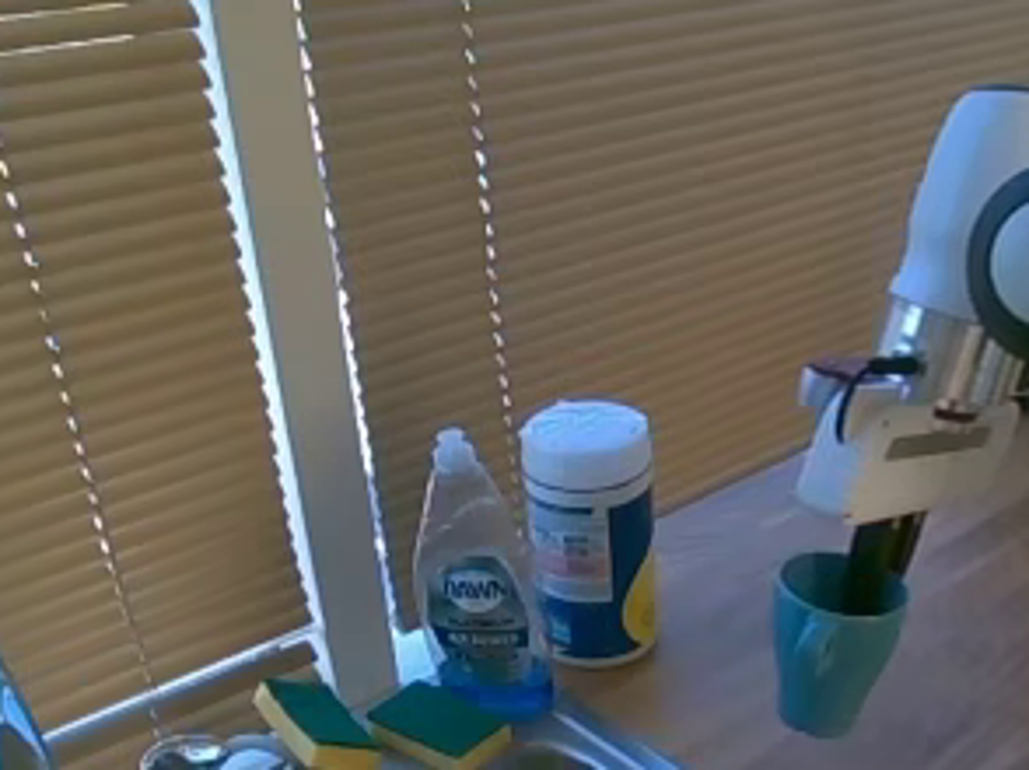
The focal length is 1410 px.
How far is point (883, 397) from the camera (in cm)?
79.7
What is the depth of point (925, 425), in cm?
83.9
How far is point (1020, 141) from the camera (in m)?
0.78
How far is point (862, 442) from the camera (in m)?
0.79
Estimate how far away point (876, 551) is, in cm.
88.4
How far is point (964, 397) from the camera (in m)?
0.82
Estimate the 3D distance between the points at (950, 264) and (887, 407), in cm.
9.2
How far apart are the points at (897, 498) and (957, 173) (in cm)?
19.1
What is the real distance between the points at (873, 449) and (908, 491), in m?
0.07
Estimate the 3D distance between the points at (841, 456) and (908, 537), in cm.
12.2
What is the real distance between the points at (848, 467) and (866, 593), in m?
0.13
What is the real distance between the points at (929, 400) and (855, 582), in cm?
13.5
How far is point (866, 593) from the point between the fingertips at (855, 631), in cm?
3.6
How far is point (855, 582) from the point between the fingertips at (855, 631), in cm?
3.9
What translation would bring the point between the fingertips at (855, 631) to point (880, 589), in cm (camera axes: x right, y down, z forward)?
1.3, -2.8, -2.5
